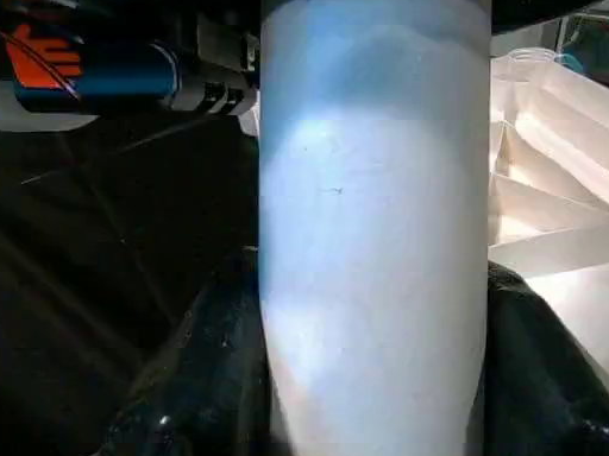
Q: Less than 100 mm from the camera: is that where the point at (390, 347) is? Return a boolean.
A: True
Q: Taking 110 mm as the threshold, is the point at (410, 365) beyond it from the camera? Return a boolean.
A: False
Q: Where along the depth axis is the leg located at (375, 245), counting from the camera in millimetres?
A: That's 71 mm.
